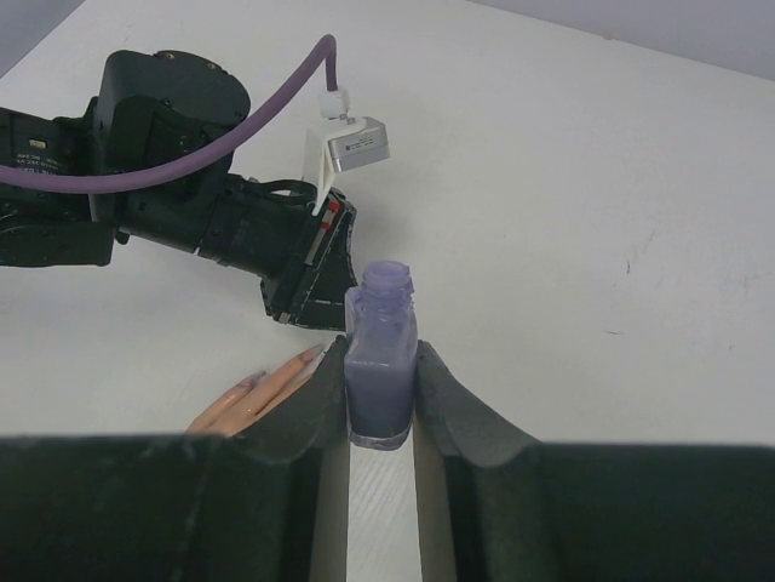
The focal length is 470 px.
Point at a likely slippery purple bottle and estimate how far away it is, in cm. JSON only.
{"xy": [380, 360], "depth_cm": 11.6}
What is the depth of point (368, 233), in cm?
47.9
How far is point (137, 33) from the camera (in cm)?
65.1
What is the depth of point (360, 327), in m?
0.124
